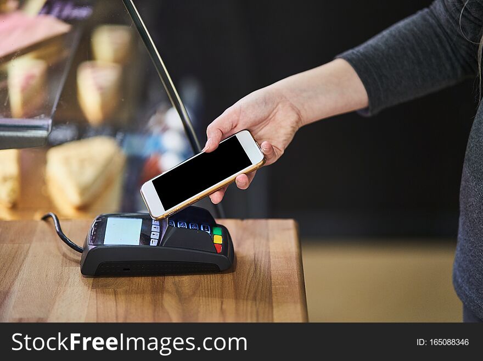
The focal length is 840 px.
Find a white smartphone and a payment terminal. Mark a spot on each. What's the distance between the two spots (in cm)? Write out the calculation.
White smartphone: pixel (201, 175), depth ≈ 90.6 cm
Payment terminal: pixel (152, 244), depth ≈ 88.1 cm
Gap across the image ≈ 8.8 cm
Depth gap = 90.6 - 88.1 = 2.5 cm
Total distance = sqrt(gap across the image^2 + depth gap^2) = sqrt(8.8^2 + 2.5^2) = 9.1 cm
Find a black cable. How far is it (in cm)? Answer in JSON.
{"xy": [62, 233], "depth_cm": 94.4}
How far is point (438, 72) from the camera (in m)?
1.061
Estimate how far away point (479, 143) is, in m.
0.955
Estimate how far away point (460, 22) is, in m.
1.009
